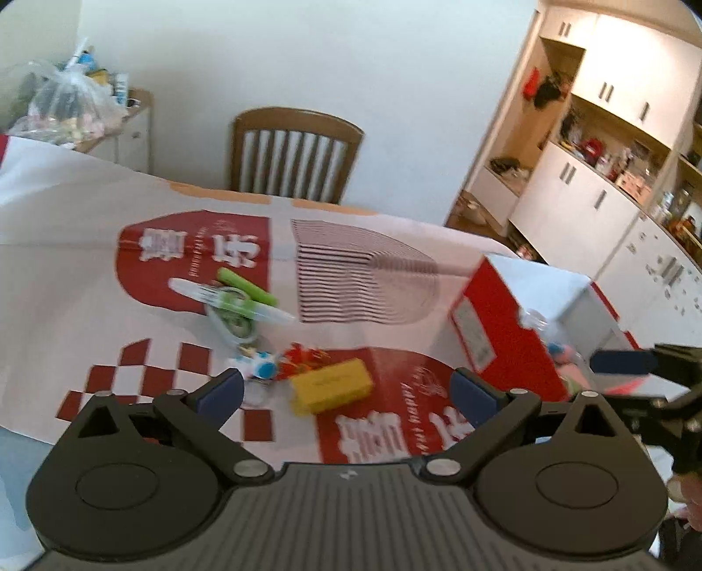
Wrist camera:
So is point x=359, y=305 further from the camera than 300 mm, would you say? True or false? true
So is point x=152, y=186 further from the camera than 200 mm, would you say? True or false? true
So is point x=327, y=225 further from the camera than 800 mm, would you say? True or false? false
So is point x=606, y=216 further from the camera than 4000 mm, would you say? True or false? false
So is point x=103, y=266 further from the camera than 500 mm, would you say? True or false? false
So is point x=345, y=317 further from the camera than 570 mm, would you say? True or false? false
